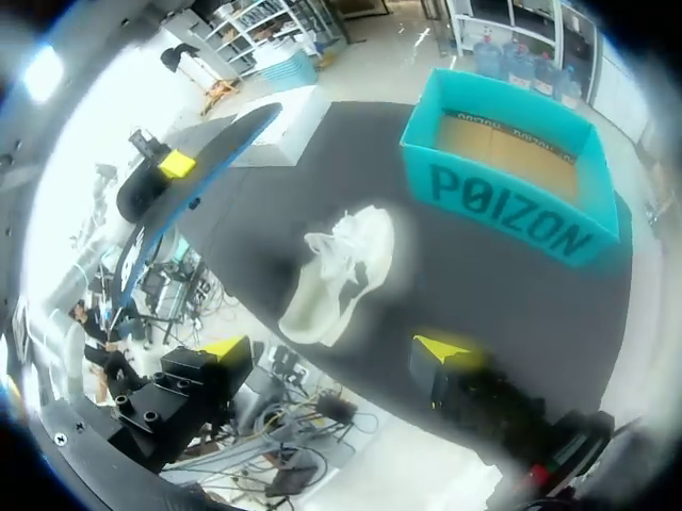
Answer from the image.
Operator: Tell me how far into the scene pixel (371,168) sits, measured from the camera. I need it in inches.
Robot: The range from the camera to pixel (371,168) is 19.6 inches.
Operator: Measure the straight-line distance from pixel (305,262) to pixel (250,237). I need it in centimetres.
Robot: The estimated distance from pixel (250,237) to pixel (305,262) is 20.1 centimetres.
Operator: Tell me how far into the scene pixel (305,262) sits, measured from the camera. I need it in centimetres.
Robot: The camera is separated from pixel (305,262) by 49.6 centimetres.
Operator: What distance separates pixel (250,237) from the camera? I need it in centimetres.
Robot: From where the picture was taken, pixel (250,237) is about 59.1 centimetres away.
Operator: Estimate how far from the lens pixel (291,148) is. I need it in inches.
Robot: Seen from the camera, pixel (291,148) lies at a depth of 22.6 inches.
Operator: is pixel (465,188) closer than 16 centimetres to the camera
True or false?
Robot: False.
